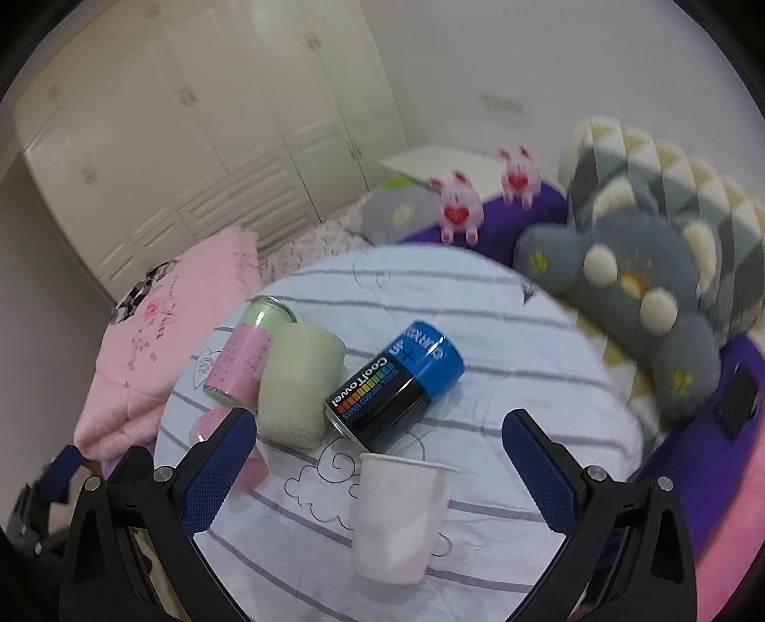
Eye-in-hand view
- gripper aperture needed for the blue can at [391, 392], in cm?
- 6.1 centimetres.
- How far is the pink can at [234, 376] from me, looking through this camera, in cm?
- 27.7 centimetres.
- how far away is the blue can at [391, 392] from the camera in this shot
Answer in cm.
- 21.8 centimetres.
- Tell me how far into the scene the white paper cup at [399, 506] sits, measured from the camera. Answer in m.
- 0.157 metres.
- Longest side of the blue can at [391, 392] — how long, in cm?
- 11.1 centimetres.
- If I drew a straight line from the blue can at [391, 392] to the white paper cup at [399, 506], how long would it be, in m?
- 0.087 metres.
